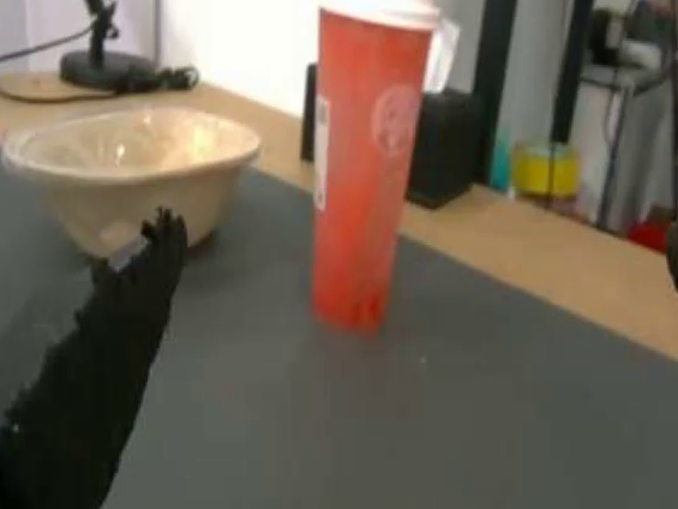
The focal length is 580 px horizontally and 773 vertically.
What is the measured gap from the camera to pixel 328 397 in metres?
0.375

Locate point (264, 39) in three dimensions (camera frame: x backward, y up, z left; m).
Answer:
(-0.977, 0.271, 0.123)

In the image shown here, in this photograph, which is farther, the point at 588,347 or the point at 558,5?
the point at 558,5

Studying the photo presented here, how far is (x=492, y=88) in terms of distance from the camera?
36.39 inches

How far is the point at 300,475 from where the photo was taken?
32.3cm

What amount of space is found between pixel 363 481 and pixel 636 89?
5.622 feet

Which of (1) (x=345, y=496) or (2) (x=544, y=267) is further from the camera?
(2) (x=544, y=267)

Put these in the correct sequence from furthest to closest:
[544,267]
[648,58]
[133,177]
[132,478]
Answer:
[648,58] → [544,267] → [133,177] → [132,478]

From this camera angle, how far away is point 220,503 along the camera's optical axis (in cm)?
30.2

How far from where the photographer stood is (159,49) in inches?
44.58

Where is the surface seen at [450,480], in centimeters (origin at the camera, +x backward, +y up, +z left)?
(-33.3, -9.7, -6.4)

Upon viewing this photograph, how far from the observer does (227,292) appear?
455 mm

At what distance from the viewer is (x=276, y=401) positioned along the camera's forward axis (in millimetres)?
367

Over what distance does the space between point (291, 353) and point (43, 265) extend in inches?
7.76

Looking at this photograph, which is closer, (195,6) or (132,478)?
(132,478)

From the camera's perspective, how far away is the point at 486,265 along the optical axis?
0.558 meters

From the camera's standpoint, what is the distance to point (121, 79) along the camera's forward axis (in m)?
0.936

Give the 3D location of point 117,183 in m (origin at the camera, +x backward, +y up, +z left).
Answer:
(-0.412, 0.037, 0.153)

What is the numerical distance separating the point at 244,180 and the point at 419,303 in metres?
0.253

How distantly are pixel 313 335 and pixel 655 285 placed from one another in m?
0.372

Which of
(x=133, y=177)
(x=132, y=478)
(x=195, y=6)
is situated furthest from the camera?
(x=195, y=6)

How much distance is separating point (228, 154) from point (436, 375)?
0.839 ft

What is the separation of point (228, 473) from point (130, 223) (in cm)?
19.6
